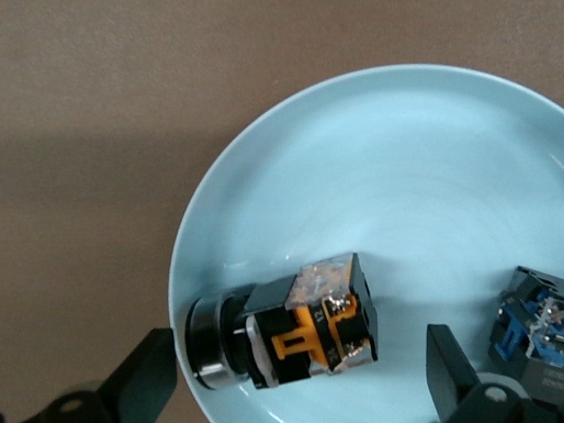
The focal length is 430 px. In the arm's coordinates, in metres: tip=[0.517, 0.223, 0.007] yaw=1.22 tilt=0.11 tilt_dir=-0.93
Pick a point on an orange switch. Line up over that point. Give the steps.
Orange switch: pixel (288, 336)
Where the gripper would land: (303, 335)
Offset right in the picture ≈ -0.002 m
Offset up in the picture ≈ 0.010 m
Picture right, in the arm's axes = (cos(yaw), sin(yaw)) = (cos(1.22), sin(1.22)) = (0.344, 0.939)
Picture up, in the arm's axes = (-sin(yaw), cos(yaw)) = (-0.939, 0.344)
Move = offset right * picture right + offset up * picture up = -0.002 * (0.344, 0.939) + 0.010 * (-0.939, 0.344) = (-0.010, 0.002) m
New position = tip + move = (0.517, 0.223) + (-0.010, 0.002) = (0.507, 0.225) m
Length of the move = sqrt((-0.010)^2 + 0.002^2) = 0.010 m
Lined up before moving (within 0.02 m)? 0.010 < 0.02, so yes
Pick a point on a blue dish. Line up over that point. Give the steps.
Blue dish: pixel (415, 124)
Where the gripper would land: (303, 335)
Offset right in the picture ≈ 0.045 m
Offset up in the picture ≈ 0.079 m
Picture right, in the arm's axes = (cos(yaw), sin(yaw)) = (cos(1.22), sin(1.22)) = (0.344, 0.939)
Picture up, in the arm's axes = (-sin(yaw), cos(yaw)) = (-0.939, 0.344)
Move = offset right * picture right + offset up * picture up = 0.045 * (0.344, 0.939) + 0.079 * (-0.939, 0.344) = (-0.059, 0.069) m
New position = tip + move = (0.517, 0.223) + (-0.059, 0.069) = (0.458, 0.292) m
Length of the move = sqrt((-0.059)^2 + 0.069^2) = 0.091 m
Lined up before moving (within 0.02 m)? 0.091 >= 0.02, so no
